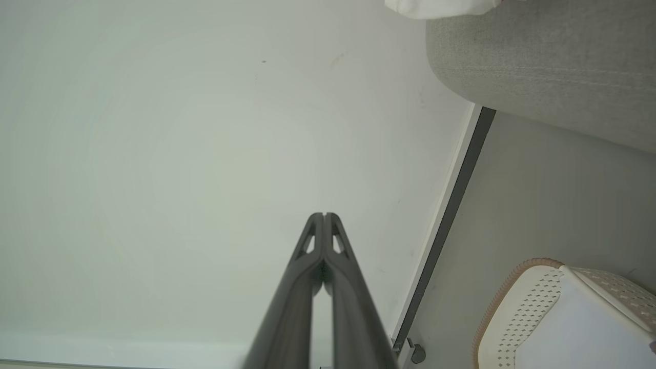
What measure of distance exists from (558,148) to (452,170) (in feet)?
0.812

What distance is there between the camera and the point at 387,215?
75.7 centimetres

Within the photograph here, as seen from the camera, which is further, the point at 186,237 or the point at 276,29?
the point at 186,237

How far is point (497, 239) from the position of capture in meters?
0.626

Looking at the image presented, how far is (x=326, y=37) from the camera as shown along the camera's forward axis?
53.9 centimetres

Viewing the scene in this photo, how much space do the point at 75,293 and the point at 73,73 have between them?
738 mm

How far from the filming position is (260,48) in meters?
0.543

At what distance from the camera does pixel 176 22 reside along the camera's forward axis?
51.1 cm

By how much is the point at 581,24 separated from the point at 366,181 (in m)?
0.565

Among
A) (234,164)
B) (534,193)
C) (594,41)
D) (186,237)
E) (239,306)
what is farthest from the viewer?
(239,306)

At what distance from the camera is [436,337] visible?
86.5cm

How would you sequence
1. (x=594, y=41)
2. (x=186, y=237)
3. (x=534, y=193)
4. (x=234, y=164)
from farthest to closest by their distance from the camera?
(x=186, y=237) → (x=234, y=164) → (x=534, y=193) → (x=594, y=41)

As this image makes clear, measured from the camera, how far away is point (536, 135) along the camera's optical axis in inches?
20.83

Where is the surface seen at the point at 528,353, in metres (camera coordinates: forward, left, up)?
(0.444, -0.379, -0.279)

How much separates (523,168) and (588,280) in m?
0.349

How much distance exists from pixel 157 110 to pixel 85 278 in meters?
0.651

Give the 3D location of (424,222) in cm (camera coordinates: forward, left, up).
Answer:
(77.5, -30.6, -5.5)

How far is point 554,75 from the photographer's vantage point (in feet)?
0.578

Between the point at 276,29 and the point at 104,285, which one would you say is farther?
the point at 104,285

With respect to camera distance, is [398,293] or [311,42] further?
[398,293]

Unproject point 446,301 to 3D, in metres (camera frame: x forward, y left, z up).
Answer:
(0.824, -0.402, -0.322)

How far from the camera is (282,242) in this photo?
784mm

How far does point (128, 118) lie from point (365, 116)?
1.884 feet
